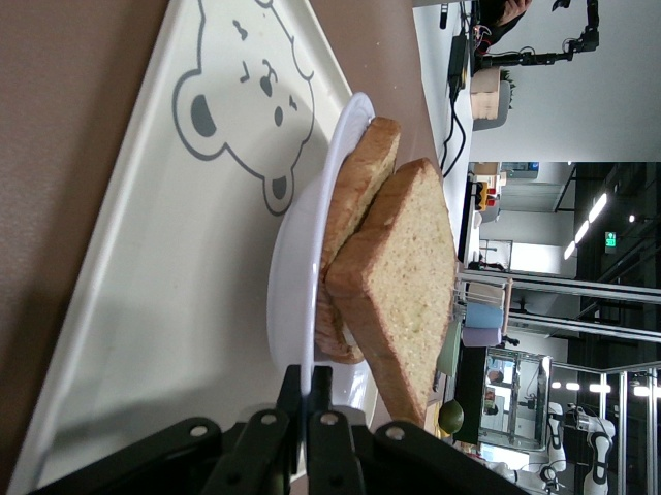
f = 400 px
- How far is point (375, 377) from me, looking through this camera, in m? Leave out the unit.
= 0.204
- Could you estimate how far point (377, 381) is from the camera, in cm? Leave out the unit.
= 20.5
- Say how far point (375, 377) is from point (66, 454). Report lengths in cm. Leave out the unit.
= 13.2
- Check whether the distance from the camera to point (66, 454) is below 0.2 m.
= Yes.
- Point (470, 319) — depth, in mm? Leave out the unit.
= 1244
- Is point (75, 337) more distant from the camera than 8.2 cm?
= Yes.
